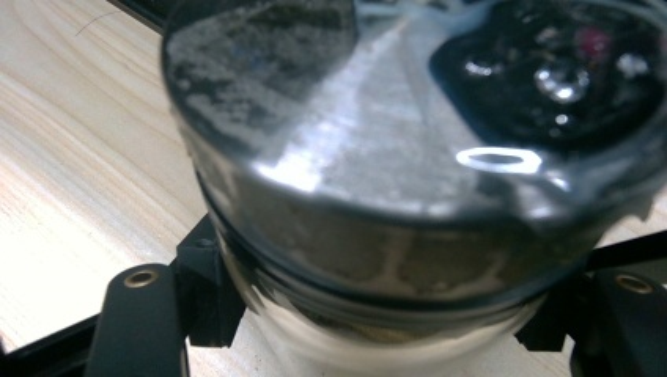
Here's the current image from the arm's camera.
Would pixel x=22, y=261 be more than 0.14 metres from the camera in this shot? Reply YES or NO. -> YES
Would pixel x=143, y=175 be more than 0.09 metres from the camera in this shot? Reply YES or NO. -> YES
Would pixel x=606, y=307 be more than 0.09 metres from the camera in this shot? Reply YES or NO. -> NO
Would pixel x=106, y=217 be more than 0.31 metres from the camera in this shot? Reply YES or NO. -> NO
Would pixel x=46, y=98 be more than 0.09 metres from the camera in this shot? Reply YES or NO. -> YES
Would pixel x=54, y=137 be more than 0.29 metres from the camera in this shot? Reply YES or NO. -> NO
